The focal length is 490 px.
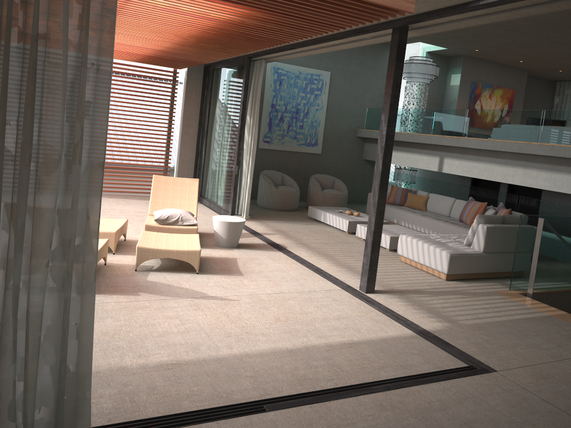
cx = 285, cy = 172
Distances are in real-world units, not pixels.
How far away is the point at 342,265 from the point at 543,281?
268 cm

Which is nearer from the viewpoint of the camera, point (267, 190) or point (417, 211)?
point (417, 211)

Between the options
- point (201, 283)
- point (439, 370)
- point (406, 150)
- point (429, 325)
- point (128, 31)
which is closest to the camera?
point (439, 370)

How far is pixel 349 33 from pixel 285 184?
5.59m

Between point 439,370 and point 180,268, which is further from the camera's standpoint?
point 180,268

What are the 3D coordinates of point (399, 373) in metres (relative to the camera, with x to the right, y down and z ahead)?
(0.85, 1.50, 3.68)

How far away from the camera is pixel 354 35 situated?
5.85 metres

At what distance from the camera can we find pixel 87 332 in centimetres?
226

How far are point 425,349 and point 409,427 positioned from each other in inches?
51.0

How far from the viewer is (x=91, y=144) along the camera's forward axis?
221 centimetres

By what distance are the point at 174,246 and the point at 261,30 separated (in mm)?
2614

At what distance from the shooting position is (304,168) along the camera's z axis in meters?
12.3

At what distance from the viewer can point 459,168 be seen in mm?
10054

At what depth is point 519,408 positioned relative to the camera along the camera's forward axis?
3335 millimetres

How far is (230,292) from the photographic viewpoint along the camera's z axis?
5.07 m

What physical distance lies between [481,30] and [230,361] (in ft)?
31.1

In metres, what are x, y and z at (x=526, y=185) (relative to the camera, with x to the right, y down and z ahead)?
(4.24, 0.23, 8.67)

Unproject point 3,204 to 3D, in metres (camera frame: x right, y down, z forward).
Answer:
(-1.25, 0.14, 2.18)

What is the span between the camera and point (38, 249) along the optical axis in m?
2.12

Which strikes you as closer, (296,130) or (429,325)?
(429,325)

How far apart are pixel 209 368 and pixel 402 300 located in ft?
8.69

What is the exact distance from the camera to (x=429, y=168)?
10.8 m

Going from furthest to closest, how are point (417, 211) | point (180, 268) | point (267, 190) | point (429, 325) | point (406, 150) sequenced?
point (406, 150)
point (267, 190)
point (417, 211)
point (180, 268)
point (429, 325)
